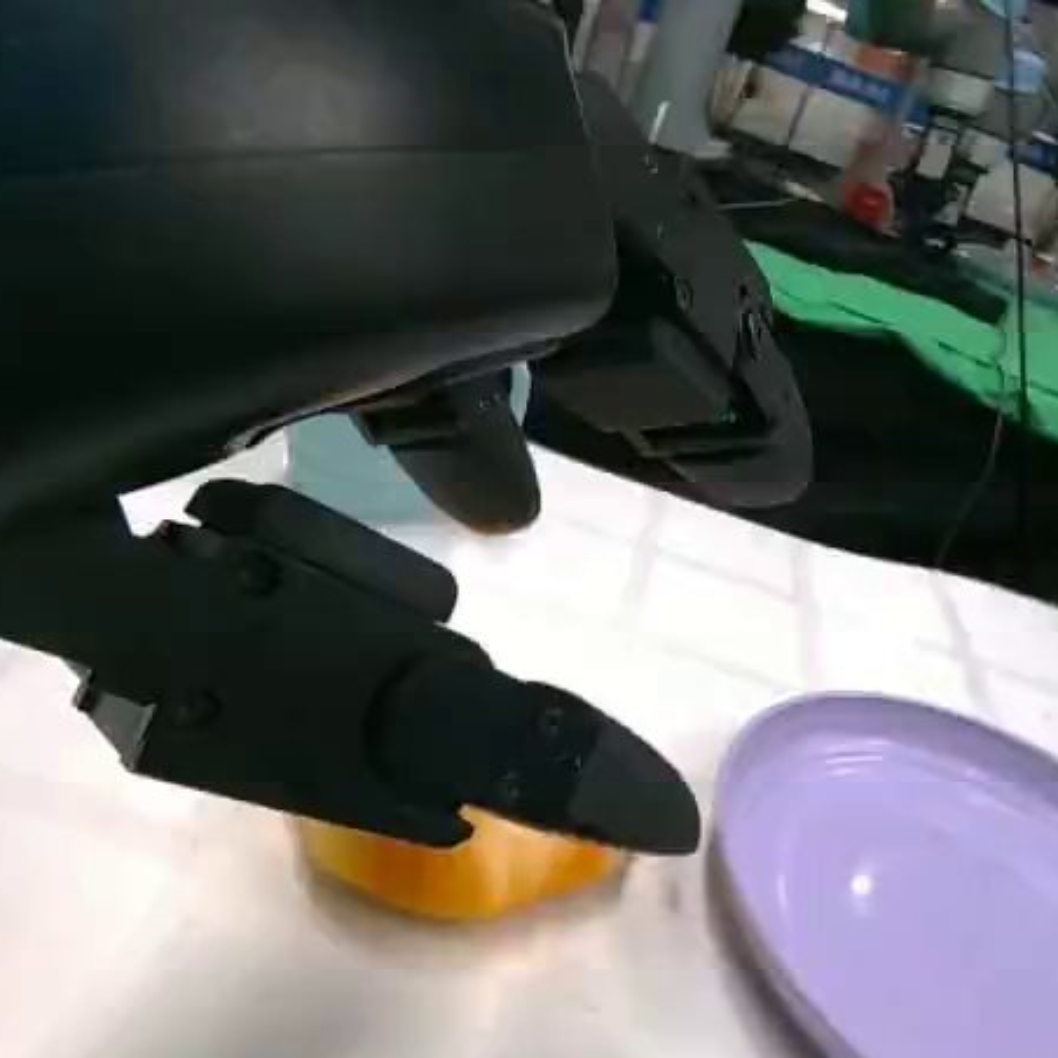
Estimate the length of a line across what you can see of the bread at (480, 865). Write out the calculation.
True size ≈ 9.3 cm
Opposite edges: (316, 875), (629, 857)
Apparent size = √((629 - 316)² + (875 - 857)²) = 314 px
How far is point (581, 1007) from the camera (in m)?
0.237
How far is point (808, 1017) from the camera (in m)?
0.228
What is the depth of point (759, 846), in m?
0.300
